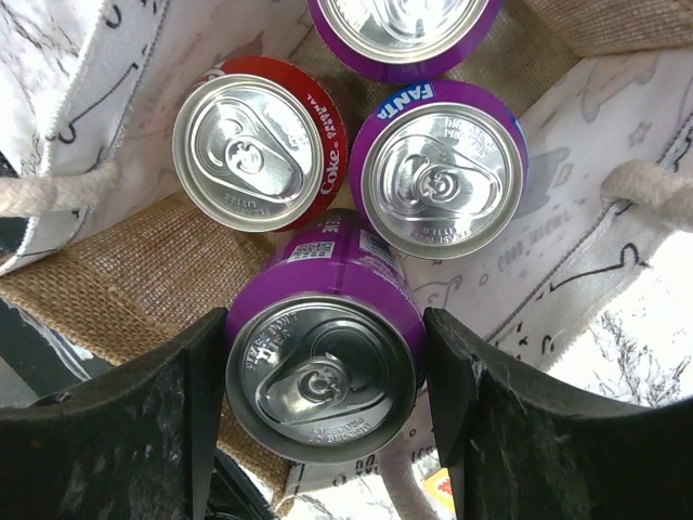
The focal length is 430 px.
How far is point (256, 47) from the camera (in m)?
0.202
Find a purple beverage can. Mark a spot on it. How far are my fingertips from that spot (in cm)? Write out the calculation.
Where the fingertips would meet: at (328, 314), depth ≈ 14.9 cm
Purple beverage can: at (326, 333), depth ≈ 11.6 cm
Ahead = object depth - fingertip depth = 11.6 - 14.9 = -3.3 cm
Right of the fingertips ≈ 0.1 cm
Down from the fingertips ≈ 0.1 cm
Total distance = √(ahead² + right² + down²) = √((-3.3)² + 0.1² + 0.1²) = 3.3 cm
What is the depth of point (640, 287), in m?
0.272
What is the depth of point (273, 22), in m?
0.197
